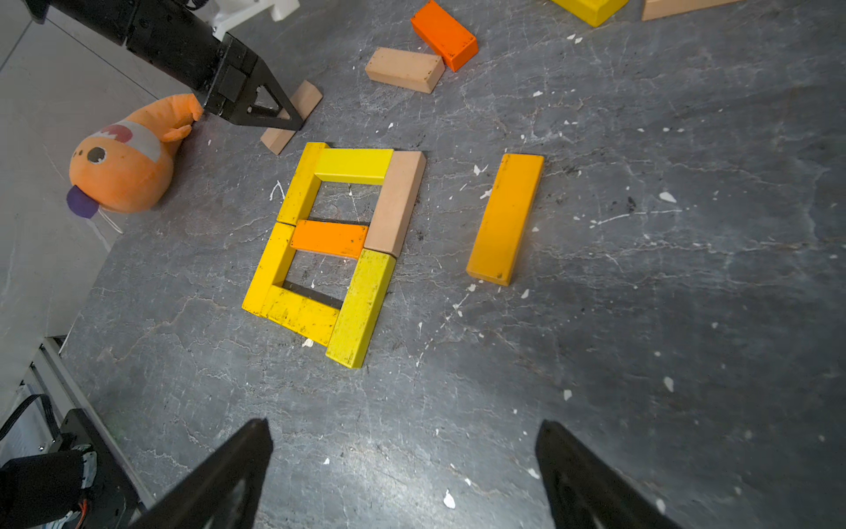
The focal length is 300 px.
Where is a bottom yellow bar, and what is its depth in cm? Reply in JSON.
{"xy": [374, 269], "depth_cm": 24.8}
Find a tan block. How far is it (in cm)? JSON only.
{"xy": [412, 70], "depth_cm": 29.7}
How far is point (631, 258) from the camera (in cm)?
18.6
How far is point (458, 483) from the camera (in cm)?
19.1
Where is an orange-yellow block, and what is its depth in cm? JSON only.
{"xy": [518, 177], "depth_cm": 21.7}
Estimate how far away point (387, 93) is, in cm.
32.5
